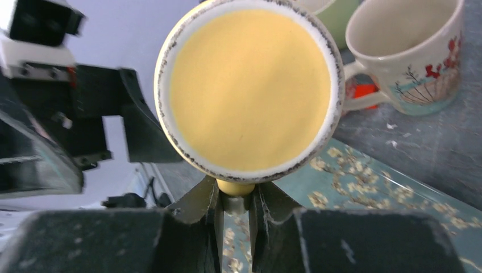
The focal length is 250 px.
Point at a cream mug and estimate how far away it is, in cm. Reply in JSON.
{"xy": [406, 33], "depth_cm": 28.0}
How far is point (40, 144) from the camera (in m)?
0.152
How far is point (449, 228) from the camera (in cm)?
24.7
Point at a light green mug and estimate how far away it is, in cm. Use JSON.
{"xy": [332, 11], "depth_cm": 35.0}
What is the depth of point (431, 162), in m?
0.282
